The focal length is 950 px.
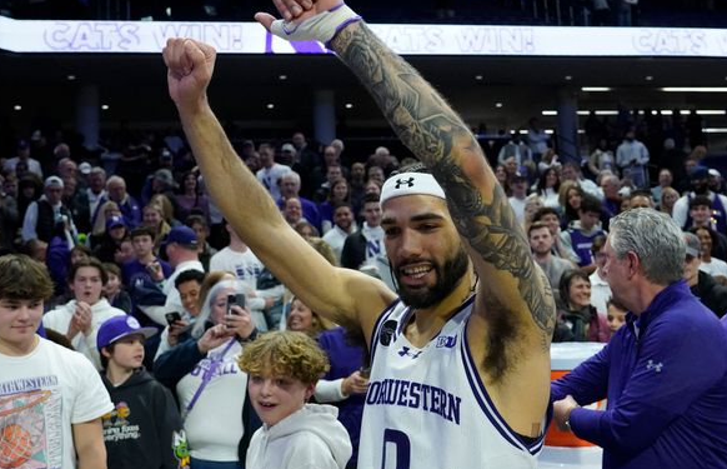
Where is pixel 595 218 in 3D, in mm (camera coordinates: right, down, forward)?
(2506, -175, 10272)

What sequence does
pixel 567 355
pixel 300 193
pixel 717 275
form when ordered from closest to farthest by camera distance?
pixel 567 355 → pixel 717 275 → pixel 300 193

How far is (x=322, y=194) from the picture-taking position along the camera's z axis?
1244 centimetres

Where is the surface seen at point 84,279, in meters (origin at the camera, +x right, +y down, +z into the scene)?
(-1.92, 0.31, 6.46)

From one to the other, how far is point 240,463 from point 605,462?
8.58 ft

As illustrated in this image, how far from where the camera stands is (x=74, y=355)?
3.84 m

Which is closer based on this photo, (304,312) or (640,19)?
(304,312)

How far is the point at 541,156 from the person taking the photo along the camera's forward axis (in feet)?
64.5

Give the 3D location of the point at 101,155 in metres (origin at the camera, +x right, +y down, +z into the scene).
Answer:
(-5.11, -1.54, 18.44)

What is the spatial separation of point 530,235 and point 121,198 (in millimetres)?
5538

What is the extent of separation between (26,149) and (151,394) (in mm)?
11604

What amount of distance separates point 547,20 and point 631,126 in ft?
10.3

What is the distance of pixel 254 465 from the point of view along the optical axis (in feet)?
11.5

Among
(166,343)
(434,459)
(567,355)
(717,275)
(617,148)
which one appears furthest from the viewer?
(617,148)

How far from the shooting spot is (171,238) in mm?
8096

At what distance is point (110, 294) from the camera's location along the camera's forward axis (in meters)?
7.59

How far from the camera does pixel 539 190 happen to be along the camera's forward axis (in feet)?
47.0

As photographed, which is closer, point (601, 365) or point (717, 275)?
point (601, 365)

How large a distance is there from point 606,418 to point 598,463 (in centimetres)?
180

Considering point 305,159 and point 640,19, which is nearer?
point 305,159

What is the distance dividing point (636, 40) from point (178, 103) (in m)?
21.3

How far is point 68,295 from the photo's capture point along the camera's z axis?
8902 mm

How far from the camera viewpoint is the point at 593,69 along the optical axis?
24520 mm
